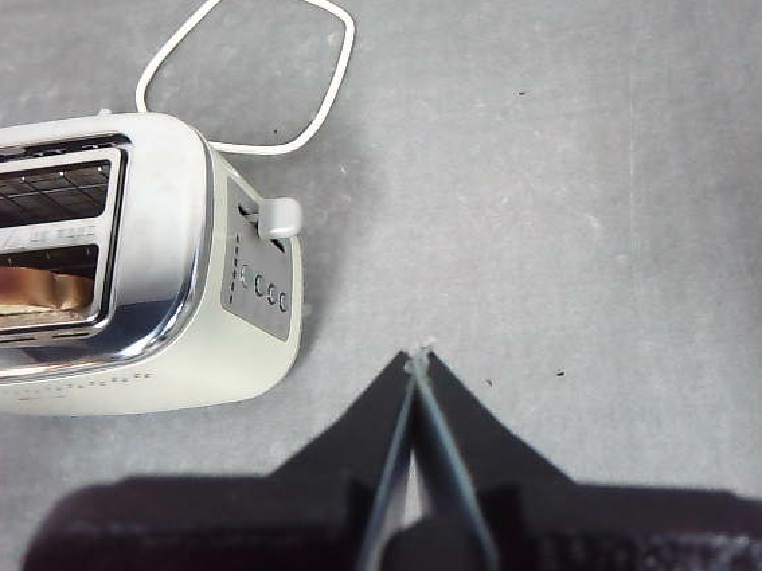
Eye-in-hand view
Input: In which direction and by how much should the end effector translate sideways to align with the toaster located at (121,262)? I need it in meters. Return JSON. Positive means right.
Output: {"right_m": -0.163}
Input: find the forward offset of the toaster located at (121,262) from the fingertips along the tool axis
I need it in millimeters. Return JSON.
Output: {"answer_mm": 186}
